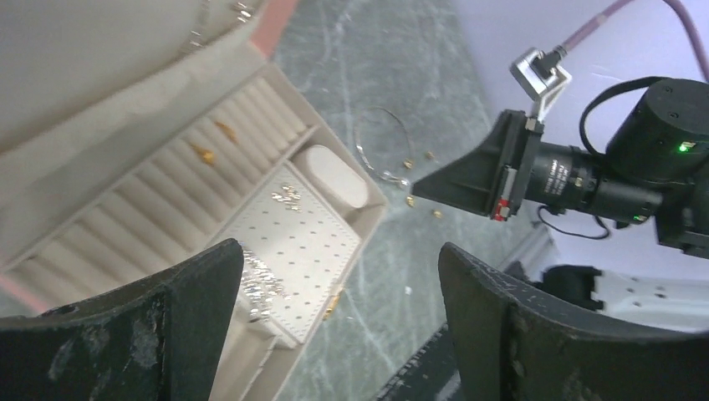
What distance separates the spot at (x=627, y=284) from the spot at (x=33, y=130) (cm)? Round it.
60 cm
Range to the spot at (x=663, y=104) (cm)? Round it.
25 cm
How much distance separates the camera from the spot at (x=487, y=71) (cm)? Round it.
79 cm
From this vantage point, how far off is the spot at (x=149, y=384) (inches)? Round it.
3 in
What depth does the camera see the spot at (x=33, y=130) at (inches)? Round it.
6 in
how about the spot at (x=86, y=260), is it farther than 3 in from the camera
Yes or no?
yes
